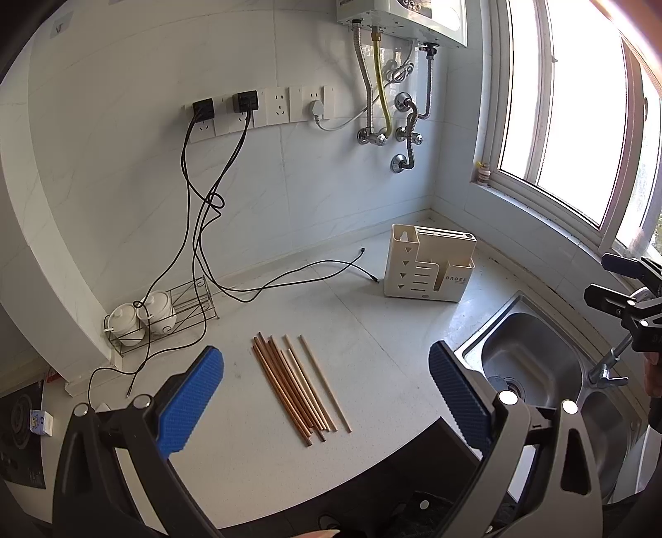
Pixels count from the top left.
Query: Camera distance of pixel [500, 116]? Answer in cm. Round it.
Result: Estimated at 57 cm.
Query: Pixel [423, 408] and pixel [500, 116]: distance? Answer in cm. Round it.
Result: The distance is about 88 cm.
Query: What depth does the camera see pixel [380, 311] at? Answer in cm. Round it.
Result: I'd estimate 60 cm.
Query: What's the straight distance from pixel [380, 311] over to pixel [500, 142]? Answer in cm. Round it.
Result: Looks like 70 cm.
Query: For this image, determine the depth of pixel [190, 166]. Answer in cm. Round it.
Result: It's about 45 cm away.
